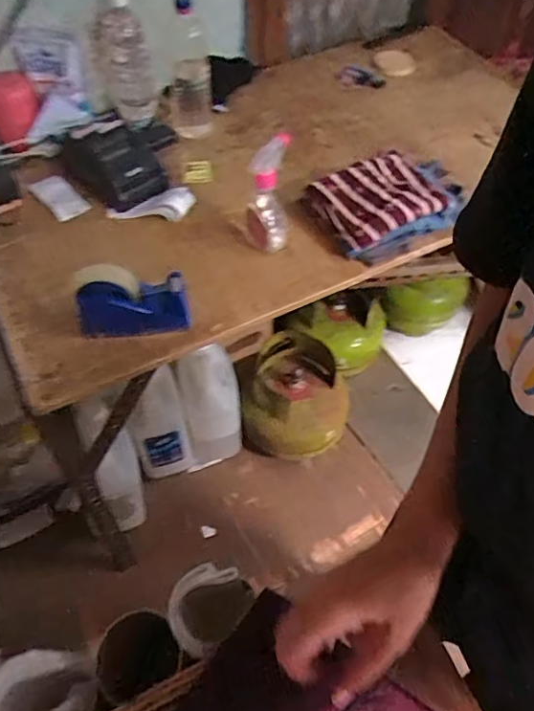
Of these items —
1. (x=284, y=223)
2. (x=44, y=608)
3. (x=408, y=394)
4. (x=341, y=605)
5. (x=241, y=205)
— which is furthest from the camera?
(x=408, y=394)

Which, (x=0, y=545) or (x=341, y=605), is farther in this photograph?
(x=0, y=545)

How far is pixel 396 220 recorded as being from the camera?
0.924 m

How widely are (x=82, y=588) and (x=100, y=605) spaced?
56mm

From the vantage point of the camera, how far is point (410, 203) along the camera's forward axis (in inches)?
36.72

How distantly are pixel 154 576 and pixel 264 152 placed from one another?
92.0 centimetres

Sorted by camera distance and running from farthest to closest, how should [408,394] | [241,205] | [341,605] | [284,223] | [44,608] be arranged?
[408,394] > [44,608] > [241,205] > [284,223] > [341,605]

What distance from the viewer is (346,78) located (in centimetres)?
122.8

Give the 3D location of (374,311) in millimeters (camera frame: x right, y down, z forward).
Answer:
(267, -109, 1369)

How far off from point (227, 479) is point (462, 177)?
83.9 centimetres

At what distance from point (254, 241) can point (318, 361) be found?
439 mm

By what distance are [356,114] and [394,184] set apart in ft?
1.028

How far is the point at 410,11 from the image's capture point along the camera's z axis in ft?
4.677

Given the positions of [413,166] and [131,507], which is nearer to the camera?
[413,166]

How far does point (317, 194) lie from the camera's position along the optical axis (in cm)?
95.6

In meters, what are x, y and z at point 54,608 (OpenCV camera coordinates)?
(-0.454, 0.539, 1.195)

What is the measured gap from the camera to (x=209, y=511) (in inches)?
51.28

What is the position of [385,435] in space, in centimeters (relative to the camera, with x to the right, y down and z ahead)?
(30.0, 20.4, 140.2)

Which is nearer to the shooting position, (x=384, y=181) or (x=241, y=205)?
(x=384, y=181)

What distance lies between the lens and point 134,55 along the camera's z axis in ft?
3.751

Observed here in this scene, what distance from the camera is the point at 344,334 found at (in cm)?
135.8

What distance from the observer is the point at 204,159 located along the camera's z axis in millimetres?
1115

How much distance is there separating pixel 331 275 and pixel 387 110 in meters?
0.509
